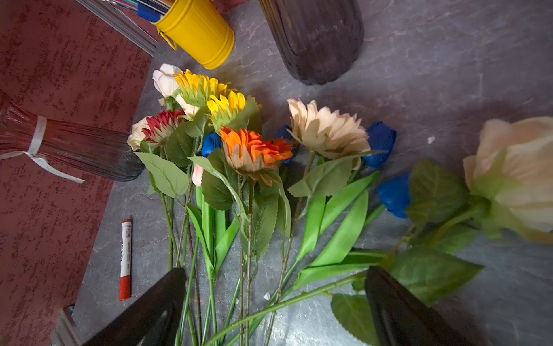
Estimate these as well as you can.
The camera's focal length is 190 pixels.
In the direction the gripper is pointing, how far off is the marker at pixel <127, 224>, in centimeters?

roughly 25.4 centimeters

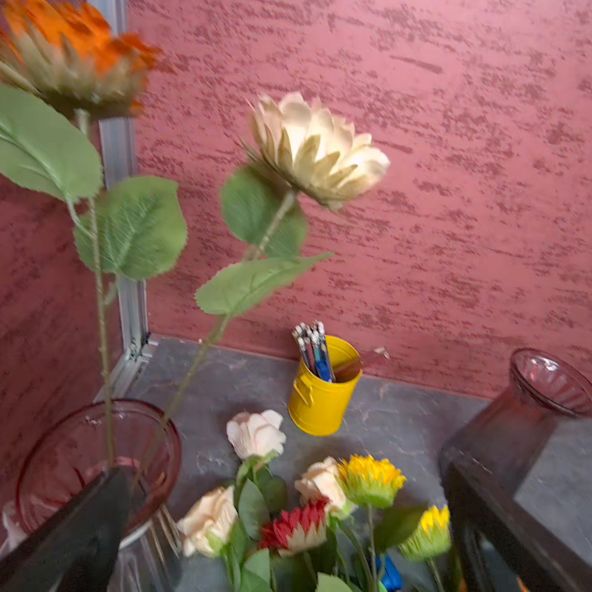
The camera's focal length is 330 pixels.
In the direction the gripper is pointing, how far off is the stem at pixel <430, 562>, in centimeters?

roughly 15.8 centimeters

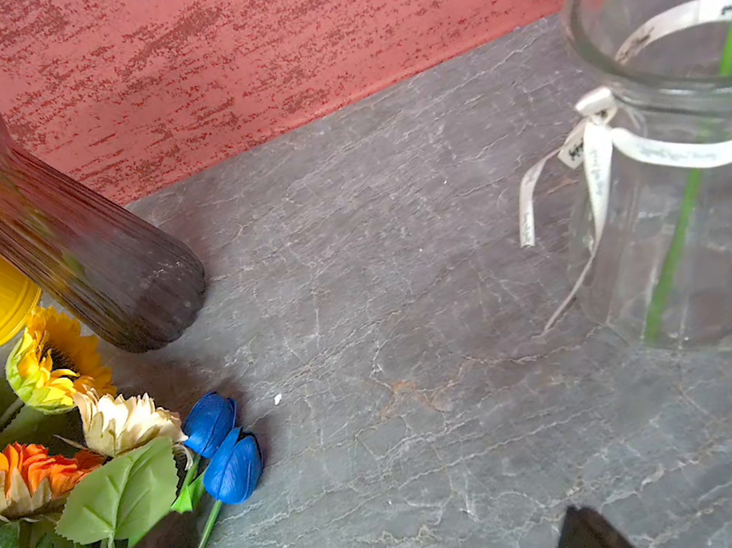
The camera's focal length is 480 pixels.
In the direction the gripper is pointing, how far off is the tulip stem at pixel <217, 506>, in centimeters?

roughly 15.1 centimeters

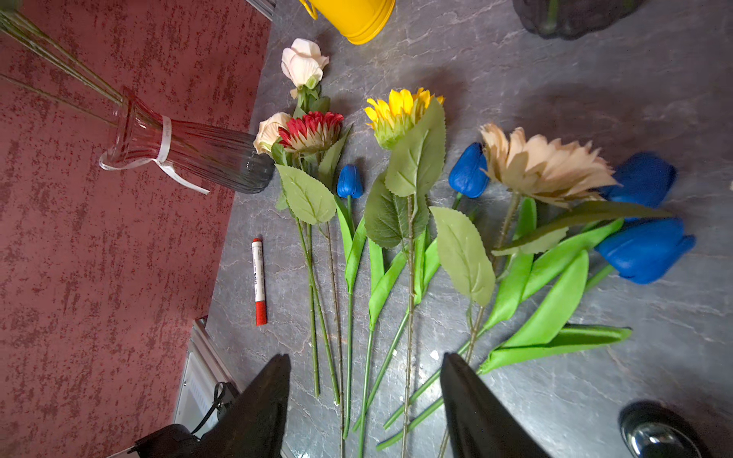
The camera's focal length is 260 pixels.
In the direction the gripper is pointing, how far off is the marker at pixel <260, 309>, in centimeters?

roughly 27.2 centimeters

